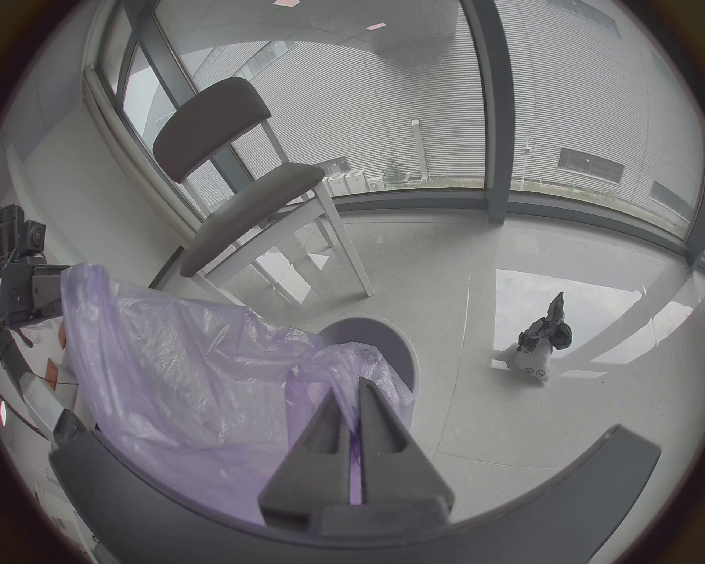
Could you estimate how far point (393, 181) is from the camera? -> 0.874 metres
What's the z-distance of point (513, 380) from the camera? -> 0.355 metres
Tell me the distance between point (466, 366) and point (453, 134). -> 0.819 metres
